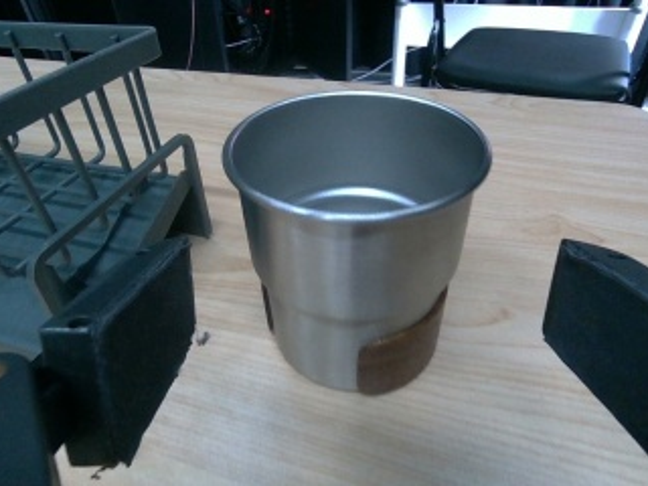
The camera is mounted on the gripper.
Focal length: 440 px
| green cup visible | no |
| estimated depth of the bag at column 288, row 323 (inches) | not visible |
| the steel cup at column 357, row 237 depth from viewpoint (inches) | 4.2 |
